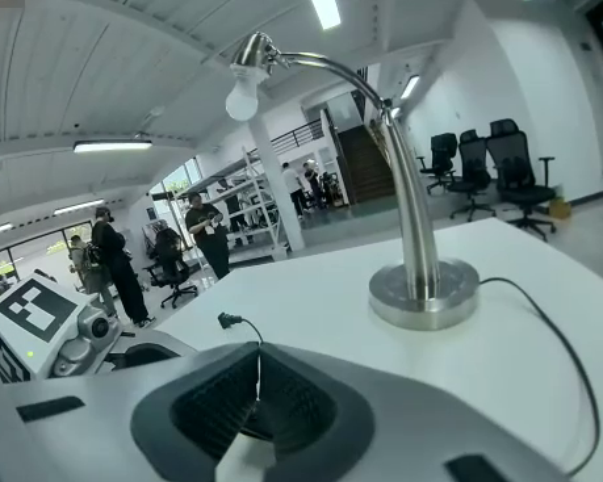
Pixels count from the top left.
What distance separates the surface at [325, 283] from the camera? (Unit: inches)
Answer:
15.5 in
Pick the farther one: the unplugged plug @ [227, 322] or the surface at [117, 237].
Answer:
The surface at [117, 237]
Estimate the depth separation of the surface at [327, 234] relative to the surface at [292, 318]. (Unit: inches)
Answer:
130.7 in
